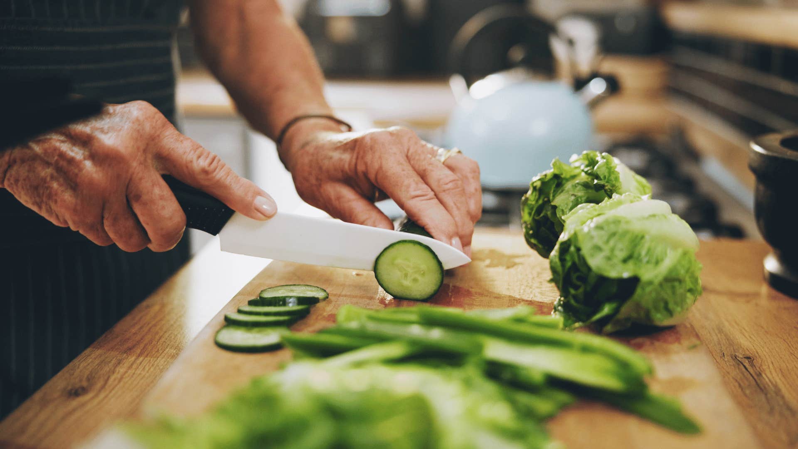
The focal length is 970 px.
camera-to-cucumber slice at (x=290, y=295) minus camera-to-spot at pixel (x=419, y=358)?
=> 8.5 centimetres
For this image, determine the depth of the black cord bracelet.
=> 72.7 centimetres
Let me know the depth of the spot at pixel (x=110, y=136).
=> 57.1 centimetres
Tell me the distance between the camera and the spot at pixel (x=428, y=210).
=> 62.4 centimetres
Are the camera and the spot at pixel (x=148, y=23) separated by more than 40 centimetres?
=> yes
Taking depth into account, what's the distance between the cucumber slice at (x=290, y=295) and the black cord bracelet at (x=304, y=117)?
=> 18.7 centimetres
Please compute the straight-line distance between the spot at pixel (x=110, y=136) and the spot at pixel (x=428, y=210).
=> 20.1 centimetres
